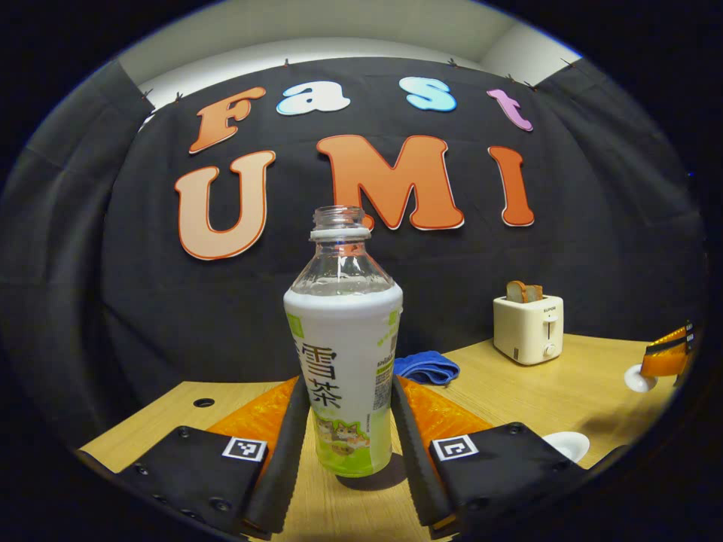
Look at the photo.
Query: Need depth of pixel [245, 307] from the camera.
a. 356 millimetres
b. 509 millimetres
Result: b.
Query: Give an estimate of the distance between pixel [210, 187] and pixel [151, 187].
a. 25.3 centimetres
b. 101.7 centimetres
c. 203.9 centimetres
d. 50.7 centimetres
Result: a.
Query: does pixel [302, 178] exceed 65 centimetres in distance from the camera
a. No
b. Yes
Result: a.
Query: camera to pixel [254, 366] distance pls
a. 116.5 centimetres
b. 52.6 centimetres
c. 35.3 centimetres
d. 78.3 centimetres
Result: b.
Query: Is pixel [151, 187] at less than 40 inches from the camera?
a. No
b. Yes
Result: b.
